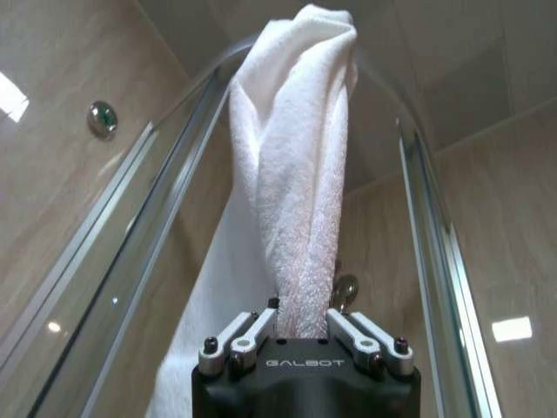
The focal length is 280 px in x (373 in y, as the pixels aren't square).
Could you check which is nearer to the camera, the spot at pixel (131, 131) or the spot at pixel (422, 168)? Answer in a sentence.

Pretty sure it's the spot at pixel (422, 168).

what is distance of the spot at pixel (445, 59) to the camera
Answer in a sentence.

It's roughly 113.0 centimetres from the lens.

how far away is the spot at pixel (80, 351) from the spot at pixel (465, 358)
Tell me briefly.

Somewhere around 58.9 centimetres.

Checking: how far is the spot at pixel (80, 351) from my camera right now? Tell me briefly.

Roughly 41.0 centimetres.

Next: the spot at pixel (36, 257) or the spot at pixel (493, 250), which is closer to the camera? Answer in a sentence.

I'd say the spot at pixel (36, 257).

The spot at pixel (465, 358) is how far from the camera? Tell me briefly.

44.8 centimetres or so.

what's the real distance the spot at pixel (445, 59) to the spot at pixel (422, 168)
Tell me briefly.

Estimated: 59.1 centimetres.

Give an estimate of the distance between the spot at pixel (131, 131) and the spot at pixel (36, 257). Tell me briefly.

Roughly 44.6 centimetres in a straight line.

